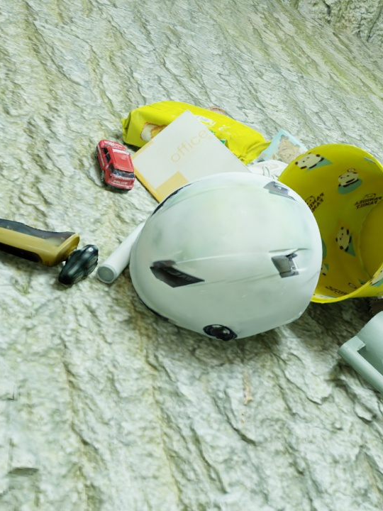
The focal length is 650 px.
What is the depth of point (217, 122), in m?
1.160
